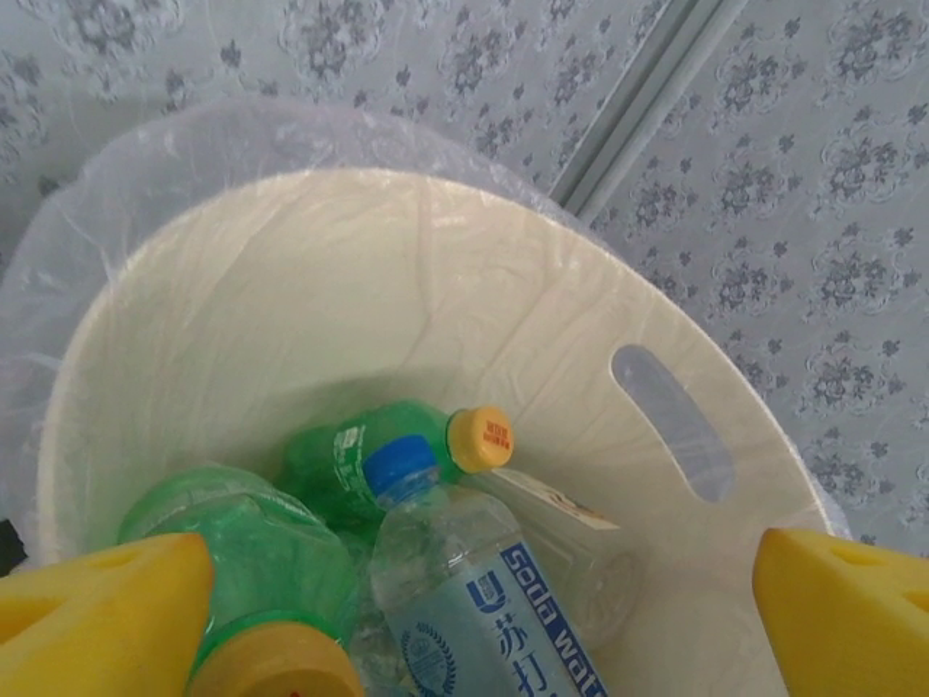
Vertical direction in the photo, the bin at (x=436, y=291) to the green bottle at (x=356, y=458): down.
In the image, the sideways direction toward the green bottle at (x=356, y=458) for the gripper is left.
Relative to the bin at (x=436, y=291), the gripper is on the right.
